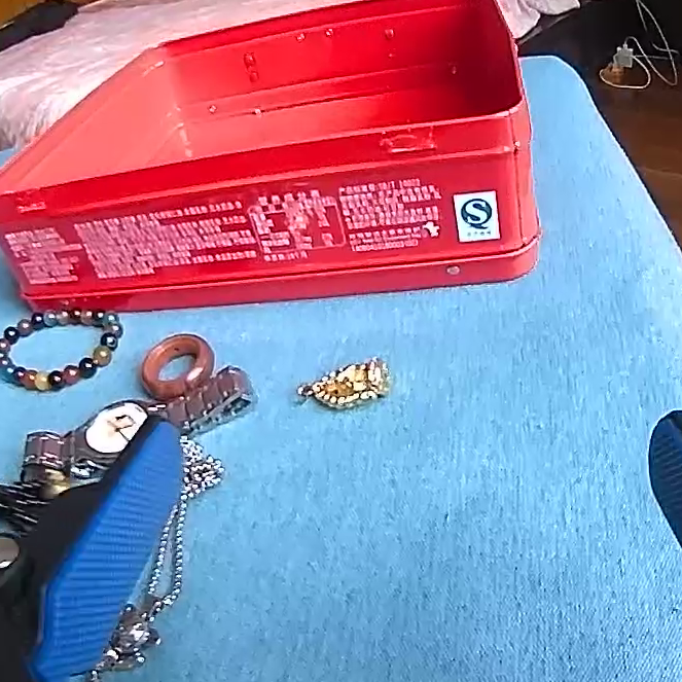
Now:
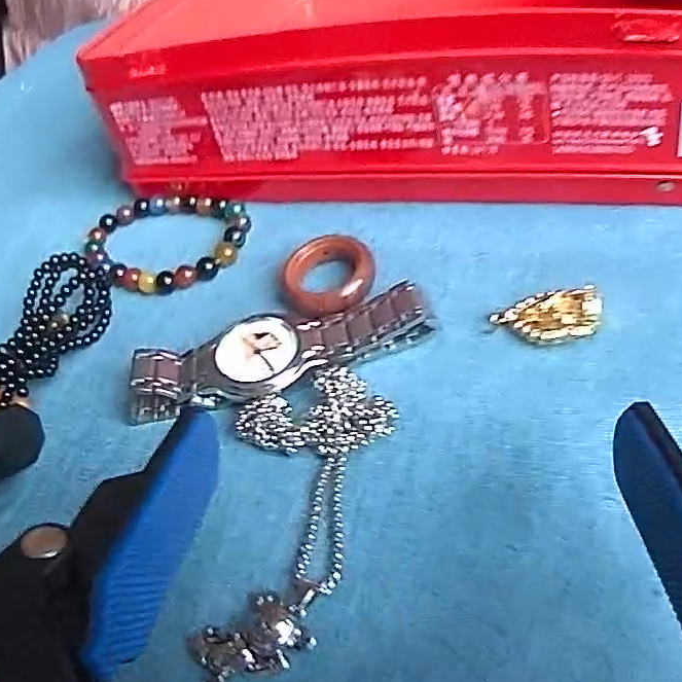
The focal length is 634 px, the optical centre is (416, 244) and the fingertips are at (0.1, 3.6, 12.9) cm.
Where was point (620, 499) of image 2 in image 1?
[401, 523]
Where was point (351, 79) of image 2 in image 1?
[186, 206]
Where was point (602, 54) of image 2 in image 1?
[378, 166]
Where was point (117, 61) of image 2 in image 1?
[9, 198]
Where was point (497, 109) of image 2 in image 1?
[300, 221]
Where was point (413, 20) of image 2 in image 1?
[222, 153]
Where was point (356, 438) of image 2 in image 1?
[192, 489]
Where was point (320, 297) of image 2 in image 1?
[170, 384]
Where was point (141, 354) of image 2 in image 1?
[32, 437]
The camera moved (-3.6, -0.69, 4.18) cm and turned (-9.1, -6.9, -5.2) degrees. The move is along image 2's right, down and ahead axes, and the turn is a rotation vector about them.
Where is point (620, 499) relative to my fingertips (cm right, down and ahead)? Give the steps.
Match in image 1: (401, 523)
Lens distortion: too large to triangulate
Depth ~ 12.7 cm
Right of the camera ~ 4.5 cm
Down from the camera ~ 5.6 cm
From the fingertips = (right, down, depth) - fingertips = (4.5, 5.6, 12.7) - (0.1, 3.6, 12.9) = (4.4, 2.0, -0.2) cm
Between the fingers? no
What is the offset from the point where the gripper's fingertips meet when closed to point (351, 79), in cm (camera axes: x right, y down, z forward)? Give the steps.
Match in image 1: (186, 206)
Lens distortion: too large to triangulate
Depth ~ 18.9 cm
Right of the camera ~ -2.0 cm
Down from the camera ~ -5.1 cm
From the fingertips = (right, down, depth) - fingertips = (-2.0, -5.1, 18.9) - (0.1, 3.6, 12.9) = (-2.1, -8.7, 6.0) cm
Between the fingers? no
